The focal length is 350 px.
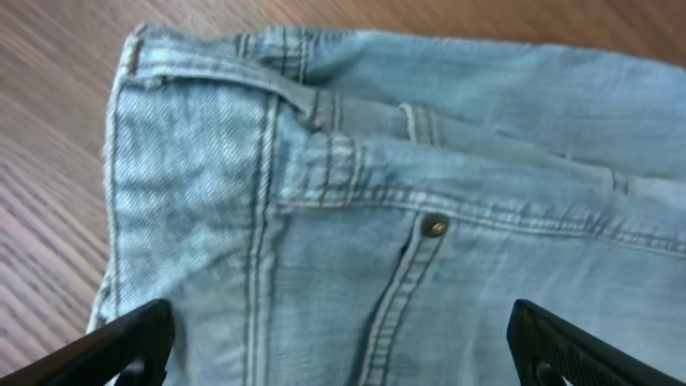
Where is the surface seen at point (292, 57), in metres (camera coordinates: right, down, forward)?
(-0.024, -0.063, 0.160)

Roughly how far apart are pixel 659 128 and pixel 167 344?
10.26 inches

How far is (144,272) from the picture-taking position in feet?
0.48

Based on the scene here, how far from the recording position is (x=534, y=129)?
186 millimetres

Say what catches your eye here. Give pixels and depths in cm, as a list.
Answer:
- rivet (435, 224): 16.9 cm

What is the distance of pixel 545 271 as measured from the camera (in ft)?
0.60

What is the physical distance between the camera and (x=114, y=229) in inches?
5.72

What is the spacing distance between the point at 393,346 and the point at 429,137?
0.10 m

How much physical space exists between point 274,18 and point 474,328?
182mm

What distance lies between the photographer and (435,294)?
175 mm

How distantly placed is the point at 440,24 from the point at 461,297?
139 mm

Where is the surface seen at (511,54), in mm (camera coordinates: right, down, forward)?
(88, -73, 180)

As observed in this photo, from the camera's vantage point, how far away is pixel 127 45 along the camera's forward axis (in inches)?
5.68

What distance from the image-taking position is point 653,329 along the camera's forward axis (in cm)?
19.4

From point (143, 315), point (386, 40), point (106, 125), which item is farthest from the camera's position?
point (386, 40)

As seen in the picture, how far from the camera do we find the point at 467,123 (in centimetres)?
17.8

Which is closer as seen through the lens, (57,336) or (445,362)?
(57,336)

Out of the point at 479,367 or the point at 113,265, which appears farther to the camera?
the point at 479,367
